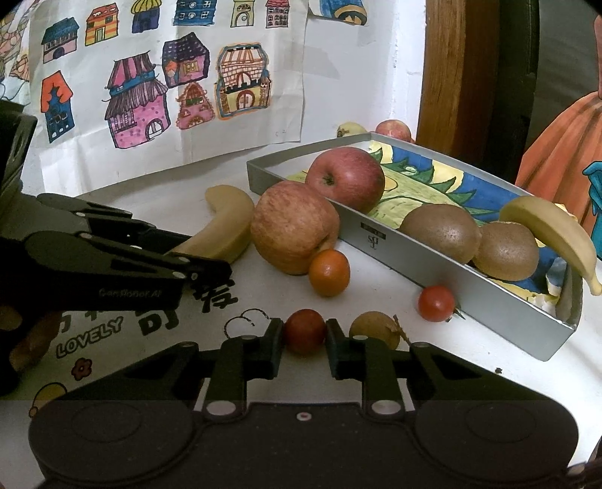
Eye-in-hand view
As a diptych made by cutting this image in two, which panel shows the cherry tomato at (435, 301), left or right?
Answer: right
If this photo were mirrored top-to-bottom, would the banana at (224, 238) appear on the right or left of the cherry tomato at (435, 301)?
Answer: left
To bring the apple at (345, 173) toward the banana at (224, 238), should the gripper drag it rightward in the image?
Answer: no
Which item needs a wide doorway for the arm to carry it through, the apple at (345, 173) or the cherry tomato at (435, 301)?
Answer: the apple
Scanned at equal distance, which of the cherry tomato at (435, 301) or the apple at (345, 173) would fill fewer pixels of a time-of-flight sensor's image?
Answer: the cherry tomato
